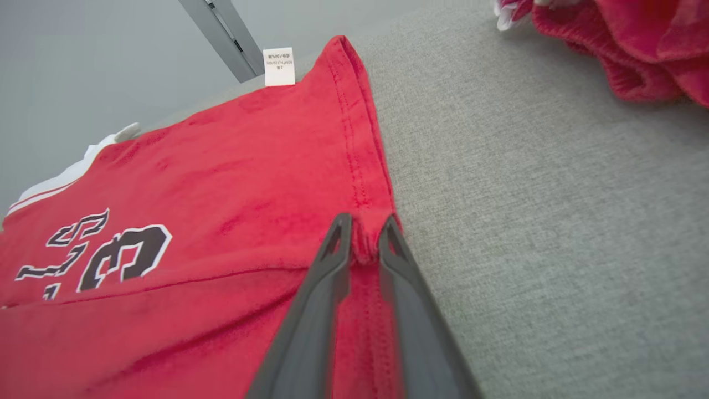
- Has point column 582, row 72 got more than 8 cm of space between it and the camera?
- Yes
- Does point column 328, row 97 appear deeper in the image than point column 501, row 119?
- Yes
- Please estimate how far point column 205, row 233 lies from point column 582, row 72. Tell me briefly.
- I'd say 23.5 cm.
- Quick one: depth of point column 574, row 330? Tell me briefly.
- 9.1 cm.
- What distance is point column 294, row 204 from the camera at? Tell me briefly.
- Looks like 15.3 cm.
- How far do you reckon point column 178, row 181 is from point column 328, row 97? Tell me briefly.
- 12.6 cm
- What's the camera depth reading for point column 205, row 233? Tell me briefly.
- About 16.0 cm.
